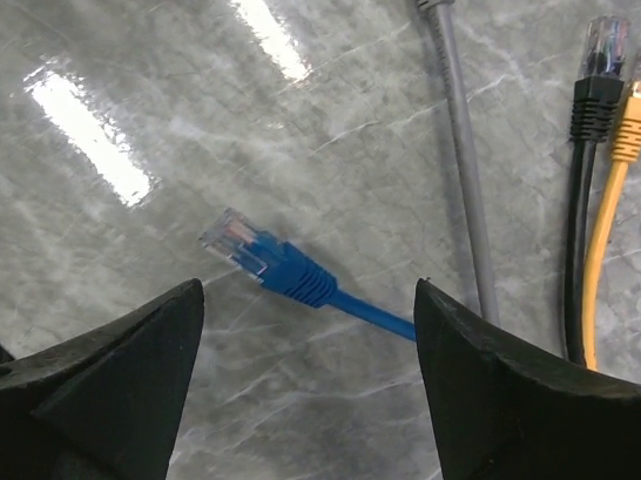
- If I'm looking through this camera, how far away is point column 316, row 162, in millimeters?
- 159 mm
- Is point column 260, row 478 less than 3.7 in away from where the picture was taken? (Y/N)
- N
